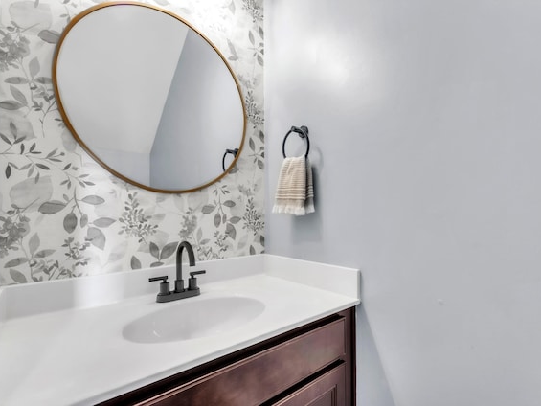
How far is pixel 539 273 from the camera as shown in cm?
70

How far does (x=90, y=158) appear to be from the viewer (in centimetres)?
107

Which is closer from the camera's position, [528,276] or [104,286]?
[528,276]

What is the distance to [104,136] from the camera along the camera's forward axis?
1097 mm

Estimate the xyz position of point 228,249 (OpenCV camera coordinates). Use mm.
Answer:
(-197, 219, 1401)

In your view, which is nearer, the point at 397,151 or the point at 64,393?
the point at 64,393

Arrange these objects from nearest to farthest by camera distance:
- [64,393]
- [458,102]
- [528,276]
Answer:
1. [64,393]
2. [528,276]
3. [458,102]

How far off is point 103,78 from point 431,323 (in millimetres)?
1391

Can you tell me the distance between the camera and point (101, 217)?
1.08 metres

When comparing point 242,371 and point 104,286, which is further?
point 104,286

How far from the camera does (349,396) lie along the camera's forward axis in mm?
1051

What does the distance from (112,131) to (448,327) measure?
1.31m

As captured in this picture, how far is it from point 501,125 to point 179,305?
114cm

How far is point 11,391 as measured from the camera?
554mm

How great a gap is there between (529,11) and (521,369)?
0.90 metres

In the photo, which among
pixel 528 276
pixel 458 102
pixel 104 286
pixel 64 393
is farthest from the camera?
pixel 104 286

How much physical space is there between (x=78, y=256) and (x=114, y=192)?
247mm

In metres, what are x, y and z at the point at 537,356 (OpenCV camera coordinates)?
(0.65, 0.38, 0.71)

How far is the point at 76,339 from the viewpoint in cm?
78

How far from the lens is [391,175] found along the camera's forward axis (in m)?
1.01

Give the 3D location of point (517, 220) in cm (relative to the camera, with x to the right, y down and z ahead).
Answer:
(63, 5, 74)

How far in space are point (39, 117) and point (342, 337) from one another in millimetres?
1254

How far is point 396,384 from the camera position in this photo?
0.98 metres
